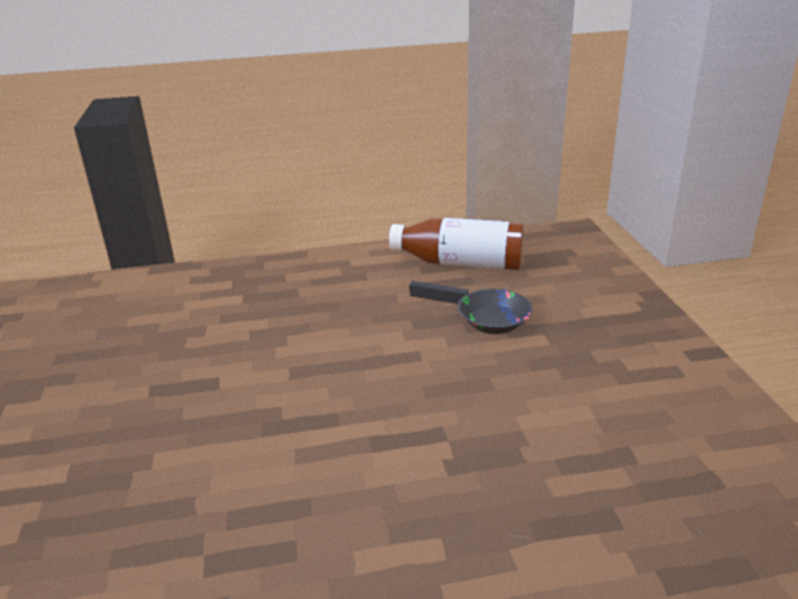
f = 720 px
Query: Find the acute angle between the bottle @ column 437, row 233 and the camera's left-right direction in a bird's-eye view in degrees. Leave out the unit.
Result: 13
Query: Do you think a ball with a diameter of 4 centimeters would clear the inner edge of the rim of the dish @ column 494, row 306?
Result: Yes.
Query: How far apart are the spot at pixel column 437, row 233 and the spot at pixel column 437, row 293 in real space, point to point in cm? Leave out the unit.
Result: 8
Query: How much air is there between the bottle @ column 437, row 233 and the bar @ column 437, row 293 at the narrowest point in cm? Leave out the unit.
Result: 5
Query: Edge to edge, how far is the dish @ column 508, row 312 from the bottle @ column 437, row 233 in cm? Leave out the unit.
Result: 5
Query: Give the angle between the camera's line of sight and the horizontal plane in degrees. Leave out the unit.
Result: 30
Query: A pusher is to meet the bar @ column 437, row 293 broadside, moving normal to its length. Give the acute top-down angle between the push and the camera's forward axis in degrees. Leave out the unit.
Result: 21
